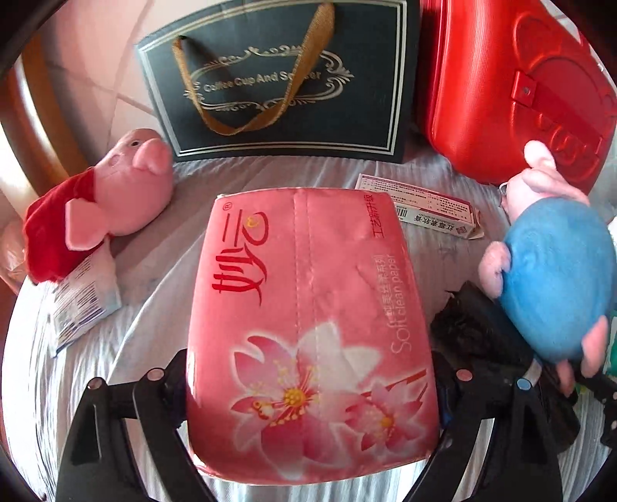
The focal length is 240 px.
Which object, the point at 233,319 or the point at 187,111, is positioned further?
the point at 187,111

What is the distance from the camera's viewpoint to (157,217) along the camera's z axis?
0.185 m

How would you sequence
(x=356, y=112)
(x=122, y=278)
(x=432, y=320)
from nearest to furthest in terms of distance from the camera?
(x=432, y=320) < (x=122, y=278) < (x=356, y=112)

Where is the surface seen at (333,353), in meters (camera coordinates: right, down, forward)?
(0.008, 0.029, 0.072)

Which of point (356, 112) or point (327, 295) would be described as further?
point (356, 112)

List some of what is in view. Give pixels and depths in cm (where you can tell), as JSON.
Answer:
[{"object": "dark paper bag", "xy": [285, 77], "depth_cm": 16.3}, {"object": "pale tiled wall", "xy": [103, 50]}]

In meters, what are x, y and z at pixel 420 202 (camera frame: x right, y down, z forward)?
(0.082, -0.043, 0.157)

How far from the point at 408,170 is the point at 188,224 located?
7.90 inches

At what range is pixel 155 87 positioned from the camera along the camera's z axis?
0.540ft

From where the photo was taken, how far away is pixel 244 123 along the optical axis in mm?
206

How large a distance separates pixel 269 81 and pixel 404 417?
247 millimetres

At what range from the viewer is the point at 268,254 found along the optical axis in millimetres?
90

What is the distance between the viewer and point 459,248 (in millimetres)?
148

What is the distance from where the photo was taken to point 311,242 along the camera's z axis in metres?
0.093

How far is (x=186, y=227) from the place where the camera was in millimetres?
173

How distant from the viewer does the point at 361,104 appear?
177mm

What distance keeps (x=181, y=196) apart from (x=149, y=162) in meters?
0.049

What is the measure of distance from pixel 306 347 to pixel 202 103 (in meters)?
0.245
